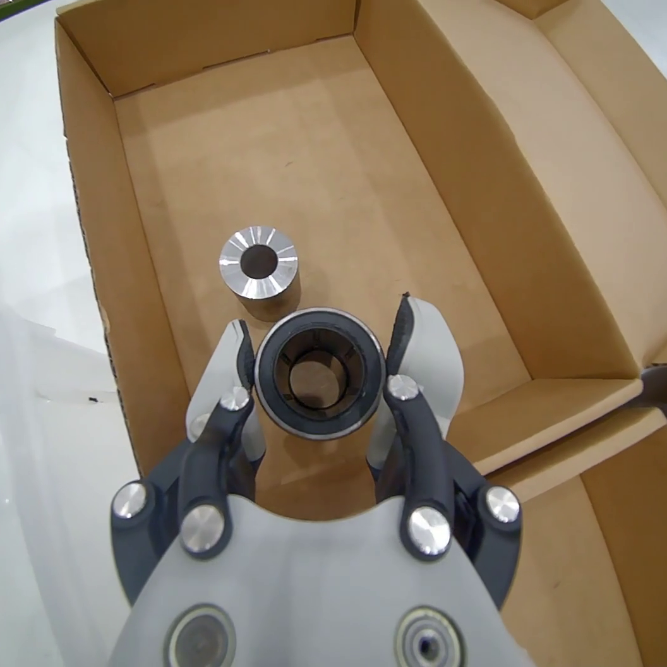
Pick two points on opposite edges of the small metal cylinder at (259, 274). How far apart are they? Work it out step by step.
Real size ≈ 3.5 cm
Endpoints: (235, 294), (294, 247)
Apparent size = √((294 - 235)² + (294 - 247)²) = 75 px
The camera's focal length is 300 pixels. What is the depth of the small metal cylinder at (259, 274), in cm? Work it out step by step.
Distance = focal length · real size / apparent size = 300 · 3.5 / 75 = 14.0 cm
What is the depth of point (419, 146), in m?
0.215
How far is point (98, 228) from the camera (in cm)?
14.2
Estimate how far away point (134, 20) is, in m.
0.181
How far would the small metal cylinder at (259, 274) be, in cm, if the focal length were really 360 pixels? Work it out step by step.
Distance = focal length · real size / apparent size = 360 · 3.5 / 75 = 16.8 cm
